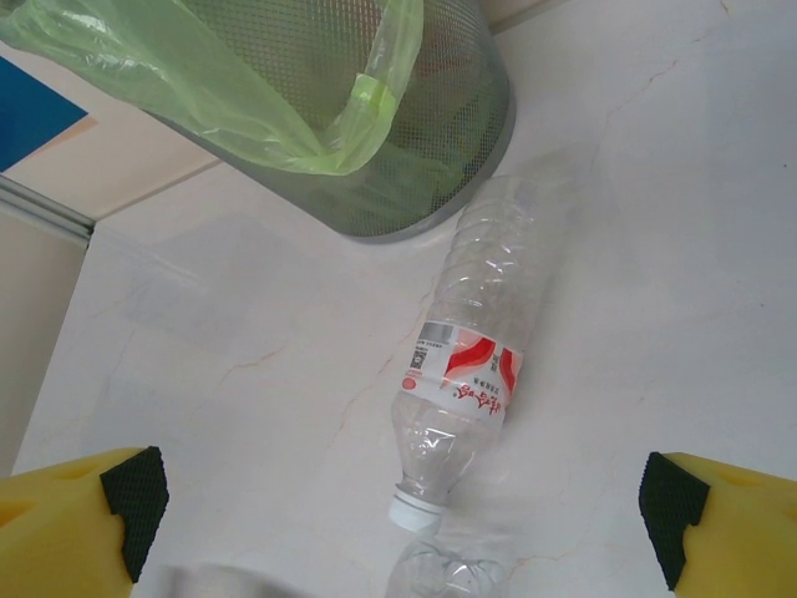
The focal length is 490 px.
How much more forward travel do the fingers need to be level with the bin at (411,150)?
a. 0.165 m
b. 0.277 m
b

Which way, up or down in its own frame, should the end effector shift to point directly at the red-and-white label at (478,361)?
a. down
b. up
a

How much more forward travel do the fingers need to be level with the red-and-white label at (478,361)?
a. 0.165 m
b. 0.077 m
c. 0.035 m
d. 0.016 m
a

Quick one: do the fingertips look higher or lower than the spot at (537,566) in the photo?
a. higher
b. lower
a

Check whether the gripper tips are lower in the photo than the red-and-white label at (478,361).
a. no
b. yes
b

